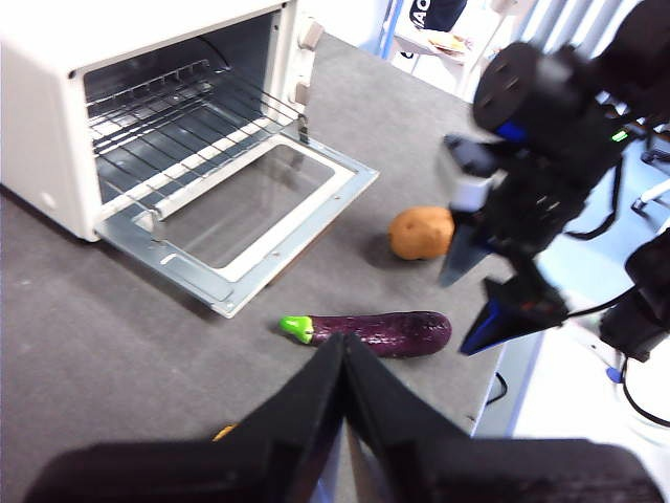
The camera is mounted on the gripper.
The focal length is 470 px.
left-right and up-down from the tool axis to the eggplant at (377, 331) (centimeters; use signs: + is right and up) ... 3.2, -15.9
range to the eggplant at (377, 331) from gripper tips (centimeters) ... 33.4
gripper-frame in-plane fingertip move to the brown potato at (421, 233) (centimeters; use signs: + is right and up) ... 8.8, -9.7
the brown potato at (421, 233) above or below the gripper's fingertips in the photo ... above
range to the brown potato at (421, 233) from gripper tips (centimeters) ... 42.8
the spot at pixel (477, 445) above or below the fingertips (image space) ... below
